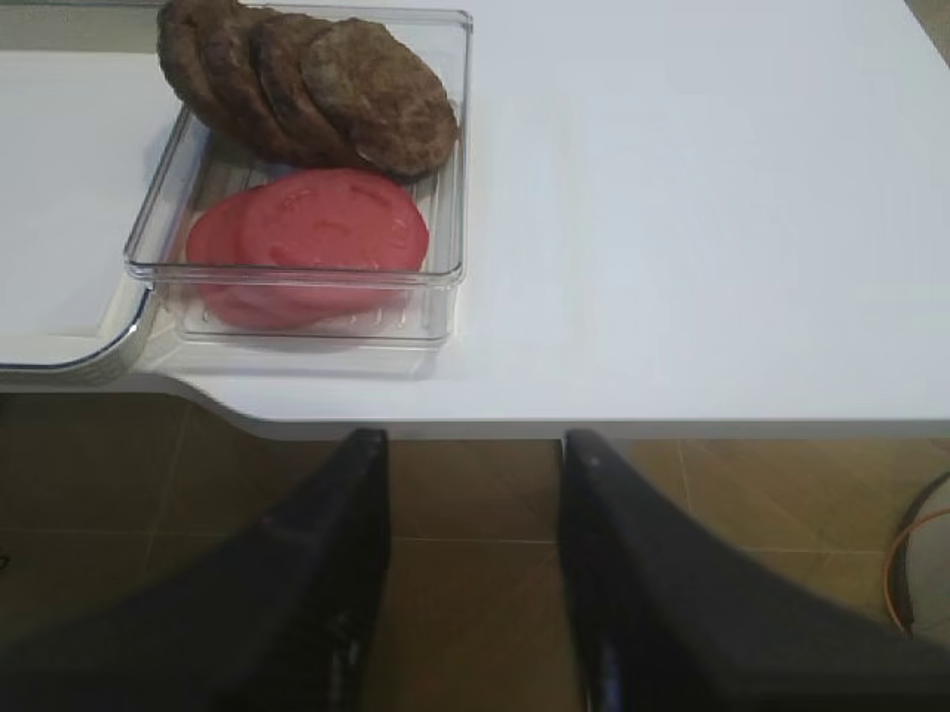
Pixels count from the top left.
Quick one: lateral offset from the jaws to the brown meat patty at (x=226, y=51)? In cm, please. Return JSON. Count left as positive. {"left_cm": 11.3}
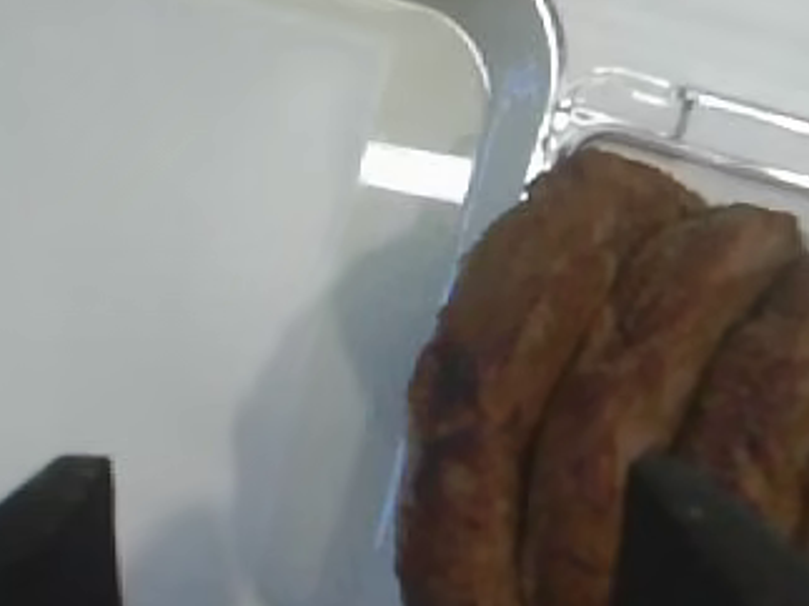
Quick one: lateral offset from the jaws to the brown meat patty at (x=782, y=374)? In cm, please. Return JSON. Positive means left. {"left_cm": -6.1}
